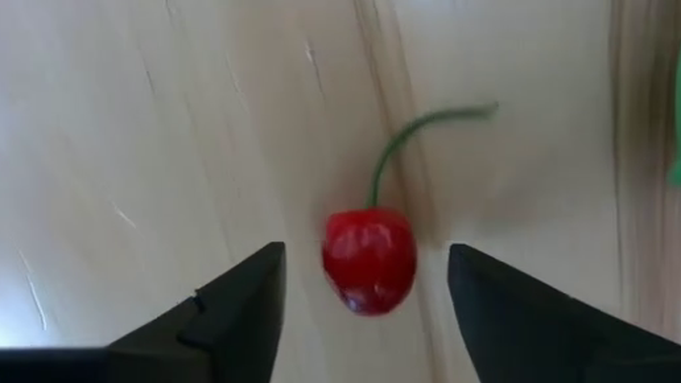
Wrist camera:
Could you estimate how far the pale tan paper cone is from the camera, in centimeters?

not in frame

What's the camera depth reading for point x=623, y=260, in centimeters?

12.3 cm

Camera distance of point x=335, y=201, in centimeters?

11.8 cm

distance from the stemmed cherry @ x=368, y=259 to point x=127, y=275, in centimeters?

7.3 cm

